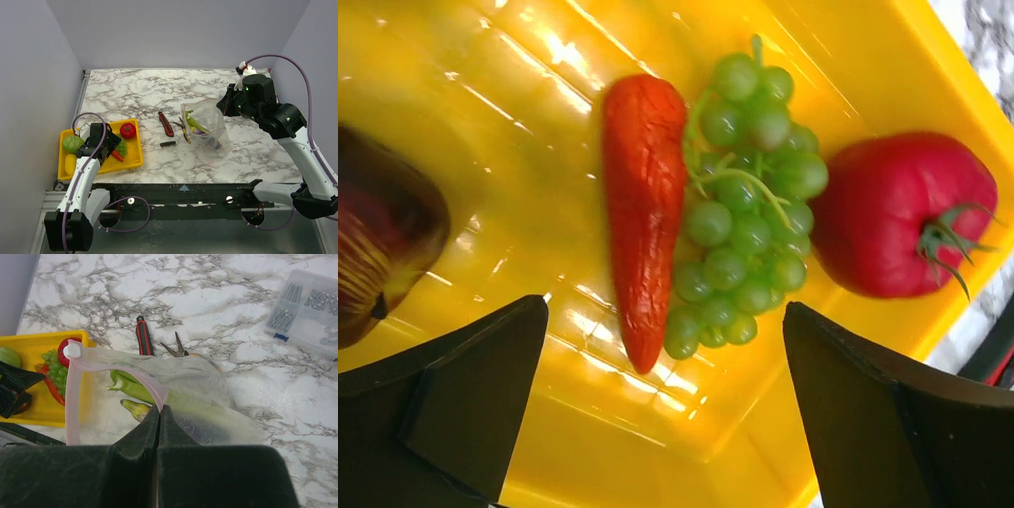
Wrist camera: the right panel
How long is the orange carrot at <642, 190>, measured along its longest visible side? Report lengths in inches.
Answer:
5.5
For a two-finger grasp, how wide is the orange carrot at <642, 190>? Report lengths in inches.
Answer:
1.2
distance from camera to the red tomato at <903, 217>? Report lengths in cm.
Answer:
16.6
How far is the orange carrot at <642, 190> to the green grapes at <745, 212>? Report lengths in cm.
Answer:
4.3
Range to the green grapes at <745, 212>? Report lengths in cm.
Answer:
17.2
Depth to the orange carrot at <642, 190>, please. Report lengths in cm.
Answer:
16.7
